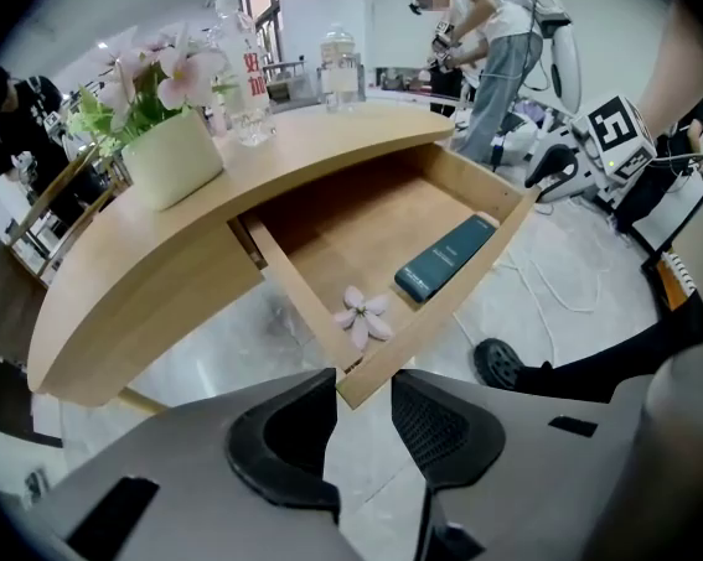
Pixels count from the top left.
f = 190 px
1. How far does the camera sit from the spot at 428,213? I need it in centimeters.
Maybe 27.1 centimeters.
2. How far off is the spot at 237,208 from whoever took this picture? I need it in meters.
About 0.137 meters.
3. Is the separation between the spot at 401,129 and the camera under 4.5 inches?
nope
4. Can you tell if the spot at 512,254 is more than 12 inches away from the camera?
yep
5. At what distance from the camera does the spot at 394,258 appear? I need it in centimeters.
22.7 centimeters or so.
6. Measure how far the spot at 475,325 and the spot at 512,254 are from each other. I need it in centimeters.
About 41.5 centimeters apart.
